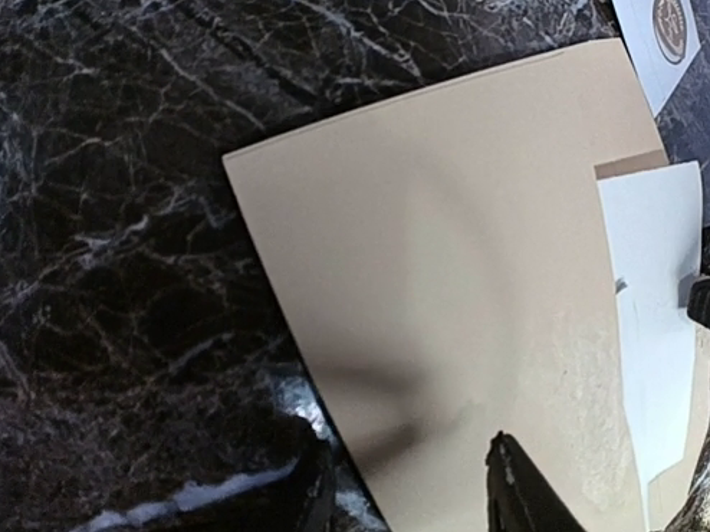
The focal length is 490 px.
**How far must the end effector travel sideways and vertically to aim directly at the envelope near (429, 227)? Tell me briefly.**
Translate 0 centimeters to the right and 4 centimeters up.

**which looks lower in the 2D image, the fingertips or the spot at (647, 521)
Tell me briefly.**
In the 2D image, the spot at (647, 521) appears lower than the fingertips.

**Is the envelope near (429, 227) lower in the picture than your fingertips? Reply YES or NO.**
NO.

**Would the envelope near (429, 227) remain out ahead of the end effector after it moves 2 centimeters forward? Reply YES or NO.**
YES

